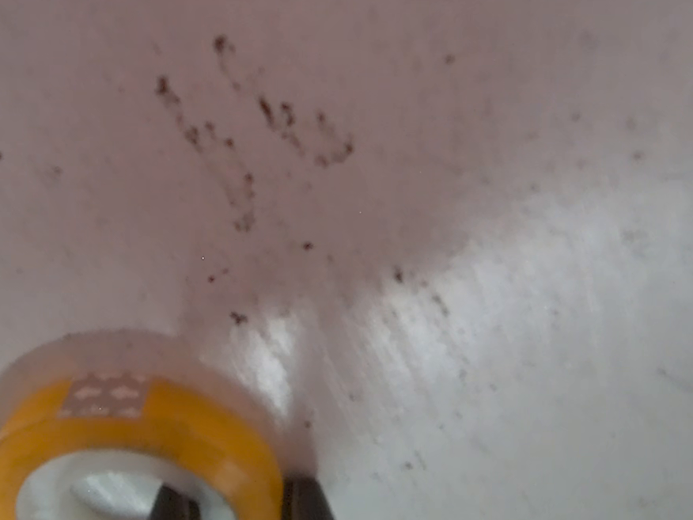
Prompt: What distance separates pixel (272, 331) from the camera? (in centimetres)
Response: 8 cm

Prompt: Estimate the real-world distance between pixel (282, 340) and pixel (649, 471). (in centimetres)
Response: 6 cm

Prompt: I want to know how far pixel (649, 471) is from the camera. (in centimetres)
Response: 10 cm

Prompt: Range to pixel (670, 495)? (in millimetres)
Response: 103 mm

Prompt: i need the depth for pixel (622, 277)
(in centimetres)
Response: 8 cm

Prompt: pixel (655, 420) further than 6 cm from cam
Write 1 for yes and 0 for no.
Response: 1

